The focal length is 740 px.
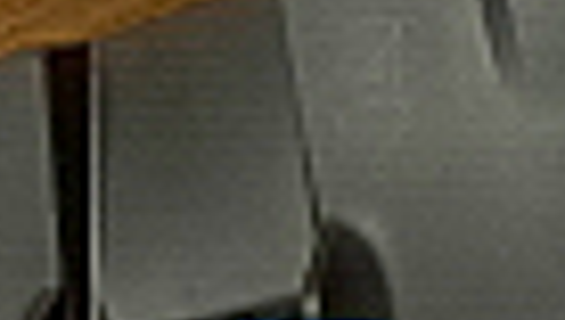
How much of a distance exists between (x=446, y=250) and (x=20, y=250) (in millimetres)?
310

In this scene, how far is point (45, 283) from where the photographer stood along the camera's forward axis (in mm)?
537

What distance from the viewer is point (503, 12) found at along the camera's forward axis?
0.422 m

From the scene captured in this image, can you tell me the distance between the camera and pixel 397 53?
449 millimetres

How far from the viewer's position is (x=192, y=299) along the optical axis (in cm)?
51.4

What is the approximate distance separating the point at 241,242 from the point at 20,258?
0.161 metres

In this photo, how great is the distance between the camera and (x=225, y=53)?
561mm

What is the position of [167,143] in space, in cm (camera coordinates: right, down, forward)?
(-8.1, -1.1, 56.2)

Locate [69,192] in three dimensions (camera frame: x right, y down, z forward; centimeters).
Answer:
(-14.9, 2.5, 56.2)

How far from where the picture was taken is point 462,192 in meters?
0.412

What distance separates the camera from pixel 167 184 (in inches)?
21.72

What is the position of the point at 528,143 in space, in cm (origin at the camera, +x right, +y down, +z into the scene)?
(13.7, -1.0, 40.1)

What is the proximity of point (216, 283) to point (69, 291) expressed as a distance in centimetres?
10.4

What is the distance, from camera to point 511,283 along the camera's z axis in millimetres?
387

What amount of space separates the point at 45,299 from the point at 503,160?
1.067 feet

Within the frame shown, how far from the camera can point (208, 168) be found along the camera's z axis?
0.538 m

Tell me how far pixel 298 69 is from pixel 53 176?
0.201 meters

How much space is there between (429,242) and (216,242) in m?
0.164
